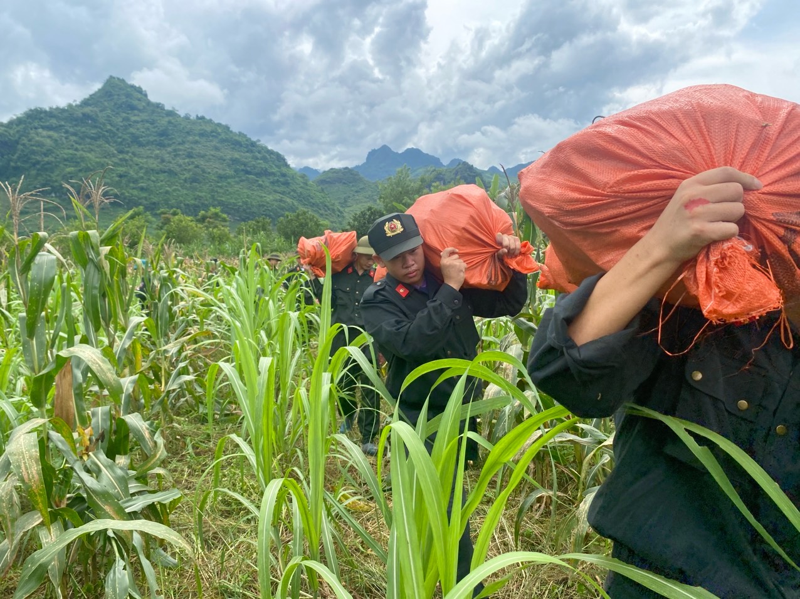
I want to know how far the black trousers seen at <466, 535> is from the person wearing beige hat seen at <351, 329>. Use metres. Reply in plain English. Straight-line distance, the black trousers seen at <466, 535> to the person wearing beige hat seen at <351, 329>: 2.8 m.
I want to know how far the orange mesh sack seen at <469, 234> is from the black cap seen at <394, 235>. Use metres. Reply in plain English. Straight-line distance, the orange mesh sack seen at <469, 234> to the black cap seen at <394, 235>: 0.3 m.
I want to know how far the point at <639, 223> is from the point at <636, 499>. Use metres. Reply in plain English. Straight-line distance, the point at <639, 223> to the point at <636, 499>: 0.6 m.
Checking: how far is the black cap from my camera right now in metres? Answer in a sentence. The black cap sits 2.5 m from the camera.
